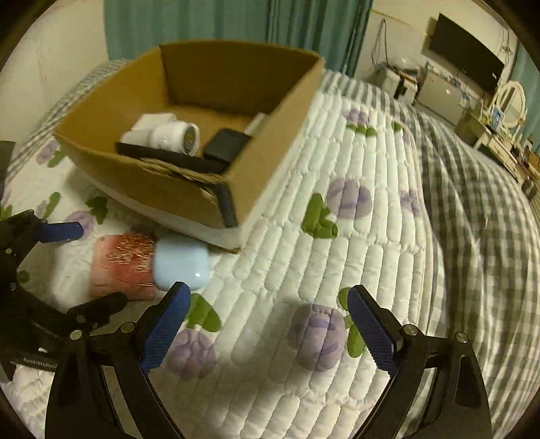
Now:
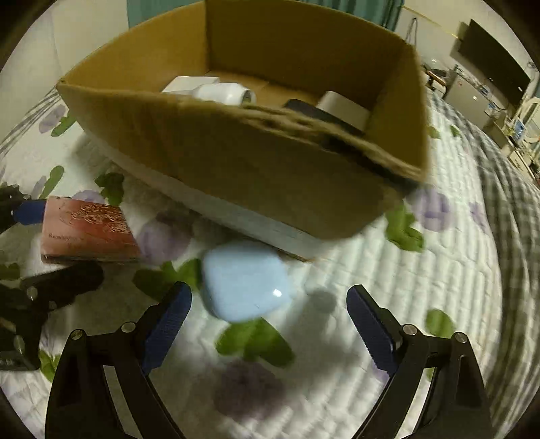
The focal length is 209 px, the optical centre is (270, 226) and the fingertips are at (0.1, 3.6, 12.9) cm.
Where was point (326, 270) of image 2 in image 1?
[250, 259]
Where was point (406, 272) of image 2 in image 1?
[319, 257]
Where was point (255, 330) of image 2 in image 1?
[195, 304]
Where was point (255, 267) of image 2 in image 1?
[181, 256]
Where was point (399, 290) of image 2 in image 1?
[311, 272]
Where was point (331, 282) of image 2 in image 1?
[254, 268]
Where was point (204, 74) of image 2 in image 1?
[164, 110]
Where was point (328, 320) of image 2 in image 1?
[251, 297]
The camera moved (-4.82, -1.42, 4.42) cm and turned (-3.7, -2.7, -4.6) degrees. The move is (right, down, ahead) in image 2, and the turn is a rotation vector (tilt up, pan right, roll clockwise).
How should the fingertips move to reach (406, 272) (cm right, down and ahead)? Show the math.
Same point in image 1: (319, 257)
Lens distortion: too large to triangulate
Depth ≈ 11.9 cm
Right of the camera ≈ 9.4 cm
Down from the camera ≈ 3.2 cm
From the fingertips = (right, down, depth) - fingertips = (9.4, 3.2, 11.9) - (0.1, 3.6, 12.9) = (9.3, -0.4, -1.0) cm
Between the fingers? no
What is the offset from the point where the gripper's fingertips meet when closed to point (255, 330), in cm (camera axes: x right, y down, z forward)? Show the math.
Same point in image 1: (195, 304)
Lens distortion: too large to triangulate
Depth ≈ 11.3 cm
Right of the camera ≈ -0.9 cm
Down from the camera ≈ 6.1 cm
From the fingertips = (right, down, depth) - fingertips = (-0.9, 6.1, 11.3) - (0.1, 3.6, 12.9) = (-1.0, 2.5, -1.6) cm
Between the fingers? no
